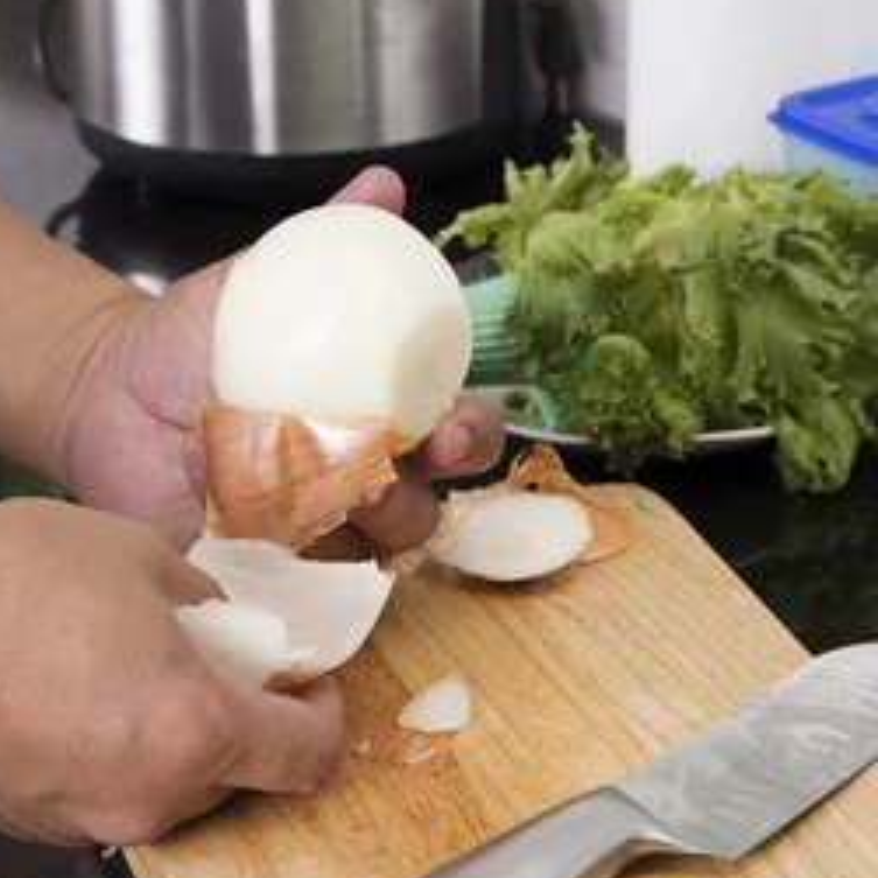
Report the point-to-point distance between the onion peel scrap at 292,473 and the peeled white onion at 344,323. They're about 0.06 m apart.
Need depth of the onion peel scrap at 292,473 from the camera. 1.89 m or so.
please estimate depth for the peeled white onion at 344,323 Around 1.88 m.
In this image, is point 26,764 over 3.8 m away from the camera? No.
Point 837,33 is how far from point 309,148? Estimated: 0.31 m.
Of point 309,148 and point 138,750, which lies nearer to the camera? That would be point 138,750.
